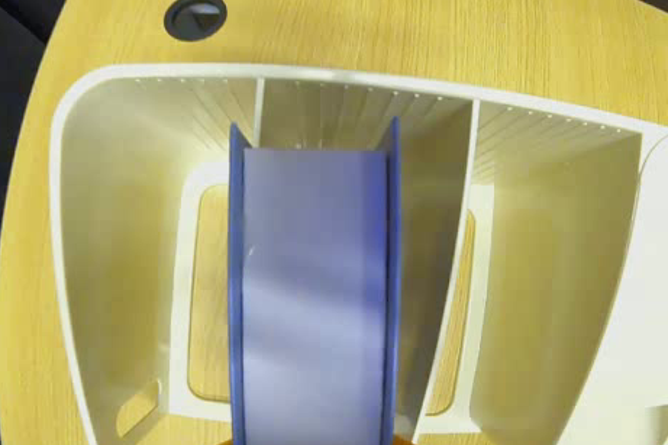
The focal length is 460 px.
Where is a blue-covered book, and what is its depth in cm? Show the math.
Pixel: (312, 360)
Endpoints: (229, 382), (395, 384)
Apparent span = √((395 - 229)² + (384 - 382)²) = 166 px
Actual span ≈ 3.9 cm
Depth = focal length × actual span / apparent span = 460 × 3.9 / 166 = 10.8 cm
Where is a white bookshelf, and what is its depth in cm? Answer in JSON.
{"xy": [625, 302], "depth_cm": 18.1}
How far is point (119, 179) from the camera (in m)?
0.228
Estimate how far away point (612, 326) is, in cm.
18.5
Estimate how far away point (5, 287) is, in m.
0.343
